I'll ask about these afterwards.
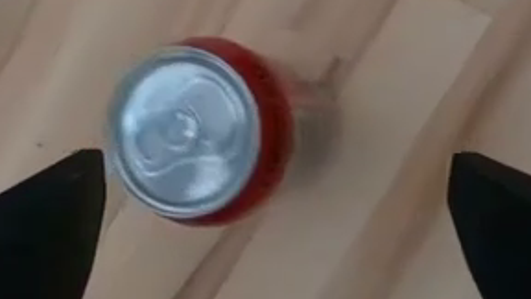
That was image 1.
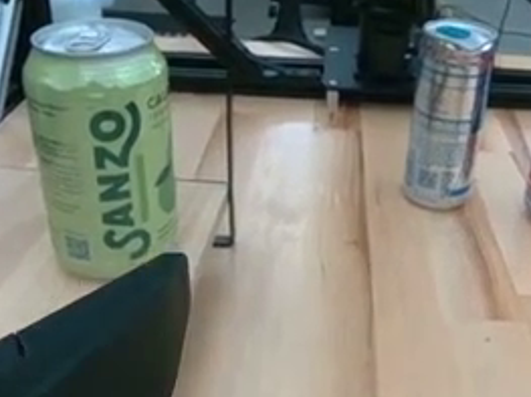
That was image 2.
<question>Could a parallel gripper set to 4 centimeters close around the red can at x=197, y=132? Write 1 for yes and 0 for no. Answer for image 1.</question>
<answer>0</answer>
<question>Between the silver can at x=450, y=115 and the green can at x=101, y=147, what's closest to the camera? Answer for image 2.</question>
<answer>The green can</answer>
